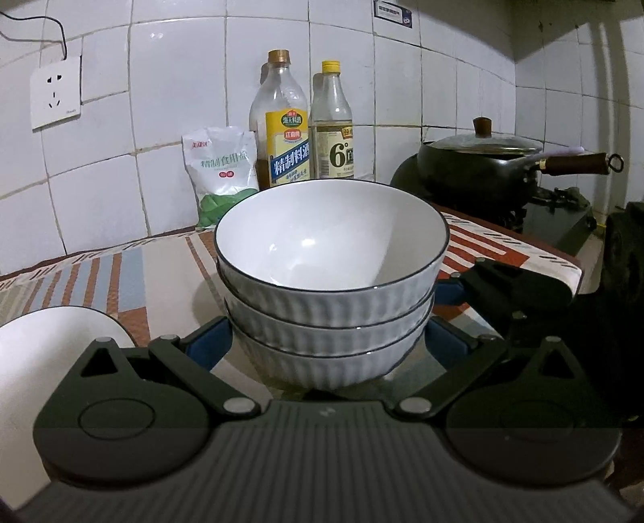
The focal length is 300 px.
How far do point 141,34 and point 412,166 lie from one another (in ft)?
1.916

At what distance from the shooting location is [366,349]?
12.2cm

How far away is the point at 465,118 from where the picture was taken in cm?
73.8

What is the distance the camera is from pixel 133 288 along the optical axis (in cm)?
27.0

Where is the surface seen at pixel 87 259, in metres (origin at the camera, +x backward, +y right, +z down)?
(-0.328, -0.336, 0.017)

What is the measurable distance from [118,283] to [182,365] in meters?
0.276

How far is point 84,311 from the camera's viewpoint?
5.76 inches

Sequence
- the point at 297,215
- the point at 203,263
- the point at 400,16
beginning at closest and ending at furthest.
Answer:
the point at 297,215, the point at 203,263, the point at 400,16

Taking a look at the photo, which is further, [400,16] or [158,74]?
[400,16]

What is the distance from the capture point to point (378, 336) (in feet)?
0.393

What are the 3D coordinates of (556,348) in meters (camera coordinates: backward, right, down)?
(-0.072, 0.076, 0.033)

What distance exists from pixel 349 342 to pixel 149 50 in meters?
0.463

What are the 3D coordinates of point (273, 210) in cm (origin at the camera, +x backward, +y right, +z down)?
(-19.6, -3.4, -2.4)

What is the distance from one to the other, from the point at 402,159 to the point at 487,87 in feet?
1.550

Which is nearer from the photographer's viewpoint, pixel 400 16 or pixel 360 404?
pixel 360 404

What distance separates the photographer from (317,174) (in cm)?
50.9

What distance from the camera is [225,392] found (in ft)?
0.211

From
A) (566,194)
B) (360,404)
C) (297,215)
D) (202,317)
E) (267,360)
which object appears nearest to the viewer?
(360,404)

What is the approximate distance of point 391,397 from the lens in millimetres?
159

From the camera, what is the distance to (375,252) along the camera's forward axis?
205 mm

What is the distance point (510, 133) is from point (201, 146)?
1.057 m

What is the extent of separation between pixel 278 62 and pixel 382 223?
0.344m

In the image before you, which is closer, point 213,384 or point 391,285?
point 213,384
